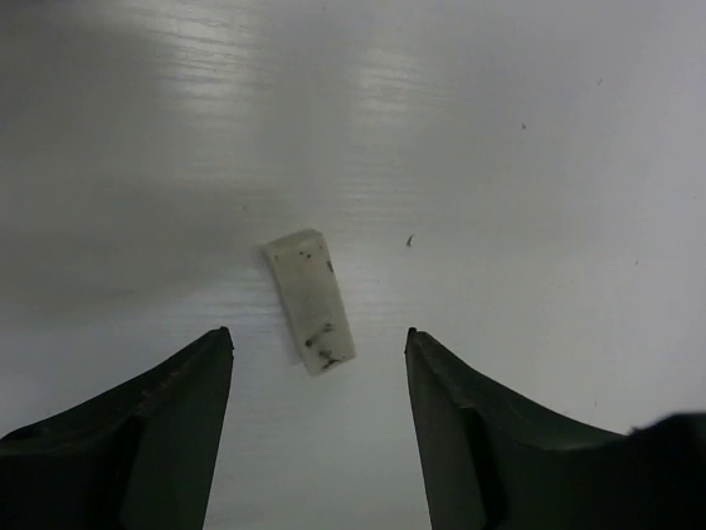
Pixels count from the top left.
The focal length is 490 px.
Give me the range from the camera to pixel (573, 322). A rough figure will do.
about 256 millimeters

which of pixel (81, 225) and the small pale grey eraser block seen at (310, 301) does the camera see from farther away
the small pale grey eraser block seen at (310, 301)

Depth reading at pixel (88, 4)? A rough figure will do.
about 134 millimeters

